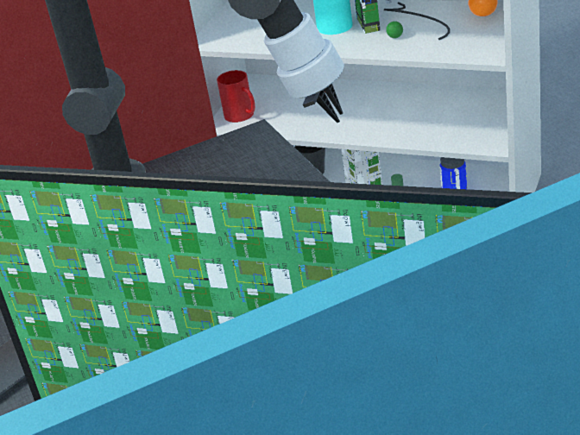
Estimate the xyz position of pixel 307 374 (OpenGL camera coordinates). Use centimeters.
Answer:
(0.9, -7.7, -55.2)

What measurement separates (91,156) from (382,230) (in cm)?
89.8

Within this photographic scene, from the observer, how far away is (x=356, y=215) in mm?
794

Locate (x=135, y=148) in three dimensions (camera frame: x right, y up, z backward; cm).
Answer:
(-28.4, 12.8, -207.0)

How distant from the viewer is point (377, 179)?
2.902 m

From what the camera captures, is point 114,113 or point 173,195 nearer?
point 173,195

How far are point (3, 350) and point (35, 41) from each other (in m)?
0.680

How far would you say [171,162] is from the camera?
5.648 ft

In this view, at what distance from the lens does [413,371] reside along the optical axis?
58.5 cm

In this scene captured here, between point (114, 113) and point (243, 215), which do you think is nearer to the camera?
point (243, 215)

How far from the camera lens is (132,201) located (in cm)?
84.9

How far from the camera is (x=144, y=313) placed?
36.18 inches

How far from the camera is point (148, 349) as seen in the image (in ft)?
3.098

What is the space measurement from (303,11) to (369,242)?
2066mm

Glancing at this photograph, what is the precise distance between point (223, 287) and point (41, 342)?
202 mm

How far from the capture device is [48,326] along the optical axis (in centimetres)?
96.4

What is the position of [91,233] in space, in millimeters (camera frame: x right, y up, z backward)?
(-156, -13, -882)

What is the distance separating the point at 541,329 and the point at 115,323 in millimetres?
430

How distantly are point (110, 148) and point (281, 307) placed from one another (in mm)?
1096

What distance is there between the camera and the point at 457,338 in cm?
58.9
